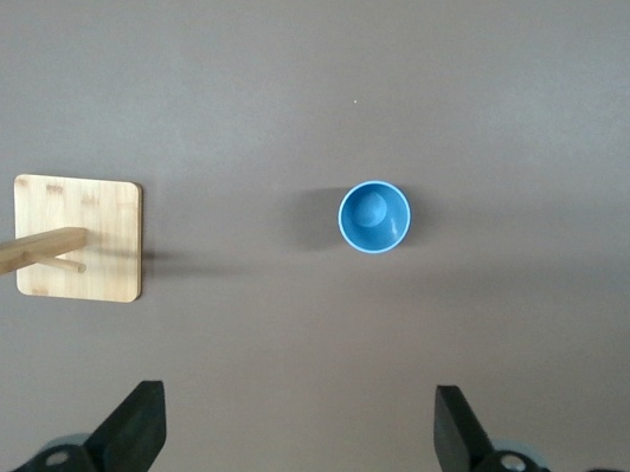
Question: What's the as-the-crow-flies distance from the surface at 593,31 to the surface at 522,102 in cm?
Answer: 12.2 centimetres.

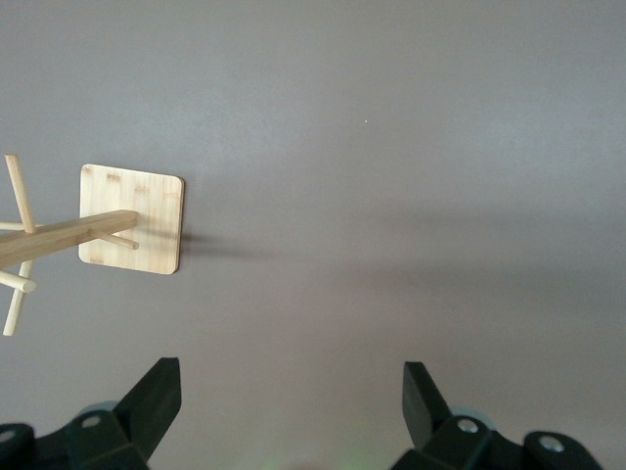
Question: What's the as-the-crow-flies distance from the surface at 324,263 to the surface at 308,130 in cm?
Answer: 21.1 centimetres.

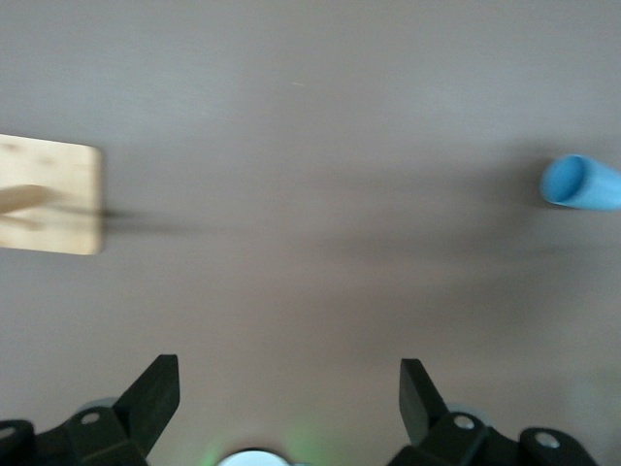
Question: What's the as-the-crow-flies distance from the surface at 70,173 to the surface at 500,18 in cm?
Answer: 65.5 centimetres.

